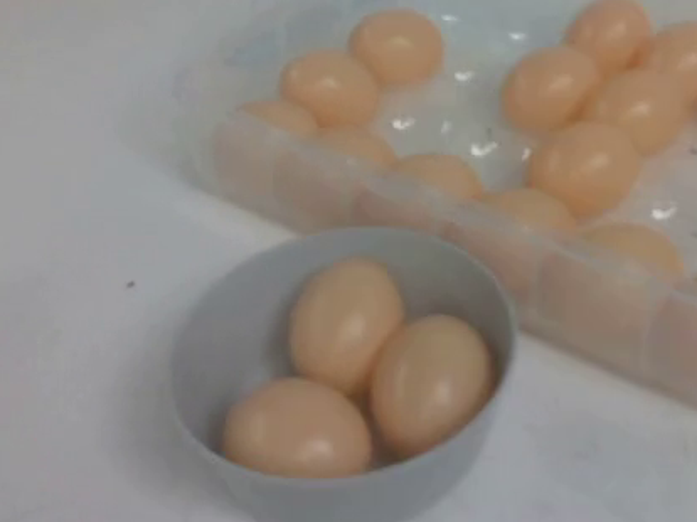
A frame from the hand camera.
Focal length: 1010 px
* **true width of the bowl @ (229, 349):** 4.8 in
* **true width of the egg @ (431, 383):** 1.9 in
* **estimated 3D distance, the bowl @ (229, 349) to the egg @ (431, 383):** 3.3 in
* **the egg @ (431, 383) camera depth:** 13.7 in
